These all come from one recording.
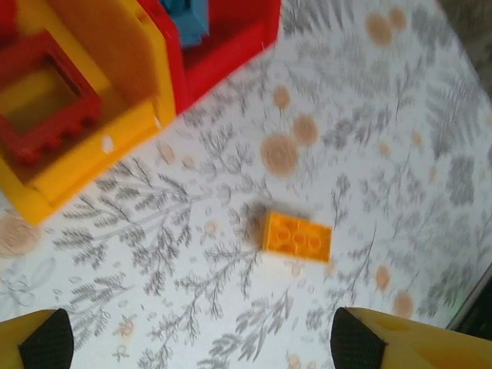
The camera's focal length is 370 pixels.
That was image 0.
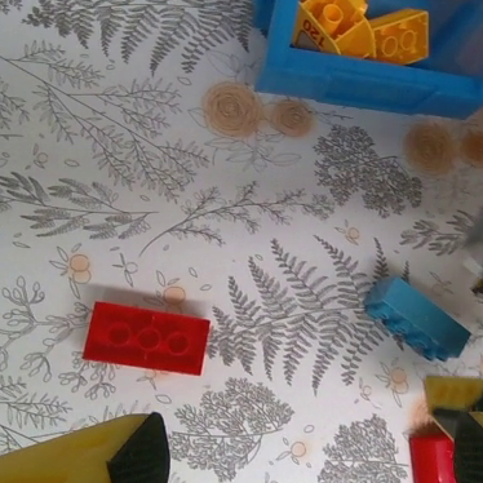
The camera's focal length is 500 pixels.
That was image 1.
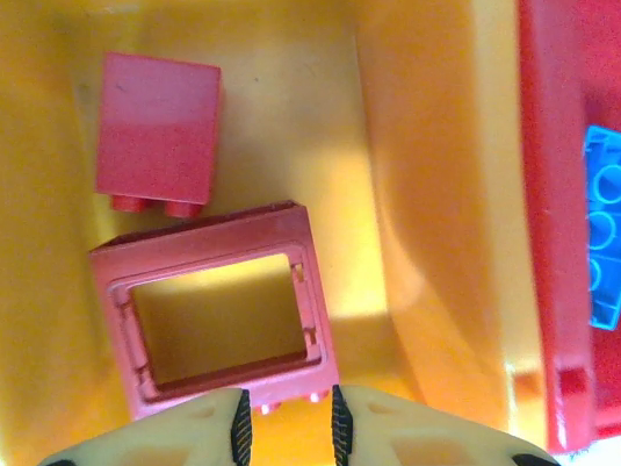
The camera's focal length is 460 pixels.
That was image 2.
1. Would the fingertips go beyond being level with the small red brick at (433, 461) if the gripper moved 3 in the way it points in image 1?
No
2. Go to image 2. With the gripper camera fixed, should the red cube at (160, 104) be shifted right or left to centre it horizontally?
Right
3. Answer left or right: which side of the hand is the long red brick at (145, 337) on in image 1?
Left
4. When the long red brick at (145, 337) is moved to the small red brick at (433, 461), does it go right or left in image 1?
Right
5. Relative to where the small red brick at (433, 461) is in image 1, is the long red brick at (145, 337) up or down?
Up
